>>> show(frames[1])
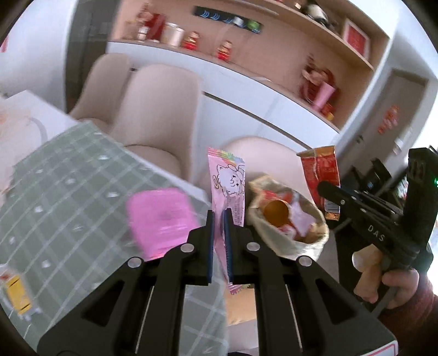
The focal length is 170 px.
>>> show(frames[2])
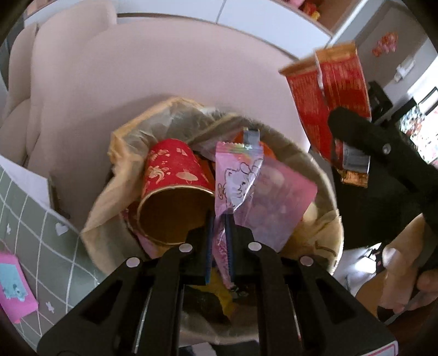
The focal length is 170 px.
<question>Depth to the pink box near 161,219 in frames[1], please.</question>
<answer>7.6 inches.</answer>
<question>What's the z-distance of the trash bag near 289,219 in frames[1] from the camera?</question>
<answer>13.4 inches.</answer>
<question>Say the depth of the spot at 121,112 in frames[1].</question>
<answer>27.9 inches.</answer>
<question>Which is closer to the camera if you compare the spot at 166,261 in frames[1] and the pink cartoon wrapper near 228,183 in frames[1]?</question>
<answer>The spot at 166,261 in frames[1].</answer>
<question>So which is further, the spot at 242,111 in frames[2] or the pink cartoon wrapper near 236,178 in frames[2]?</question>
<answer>The spot at 242,111 in frames[2].</answer>
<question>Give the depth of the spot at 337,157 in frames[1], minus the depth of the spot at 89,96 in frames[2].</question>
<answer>84.8 inches.</answer>
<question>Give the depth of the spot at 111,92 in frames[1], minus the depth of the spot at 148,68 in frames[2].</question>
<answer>24.1 inches.</answer>
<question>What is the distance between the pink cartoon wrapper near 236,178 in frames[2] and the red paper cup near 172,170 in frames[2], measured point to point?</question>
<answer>1.6 inches.</answer>
